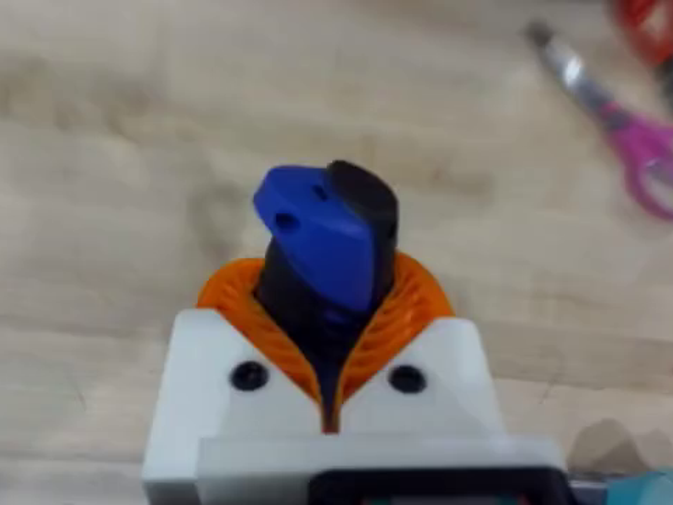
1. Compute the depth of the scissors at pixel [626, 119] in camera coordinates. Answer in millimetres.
406 millimetres.
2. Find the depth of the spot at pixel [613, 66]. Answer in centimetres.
41 centimetres.
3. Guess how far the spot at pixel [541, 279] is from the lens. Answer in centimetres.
41 centimetres.
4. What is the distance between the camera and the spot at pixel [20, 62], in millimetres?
329 millimetres.
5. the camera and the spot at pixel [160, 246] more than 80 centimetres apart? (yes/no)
No.
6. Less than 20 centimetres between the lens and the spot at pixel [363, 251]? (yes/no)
Yes.
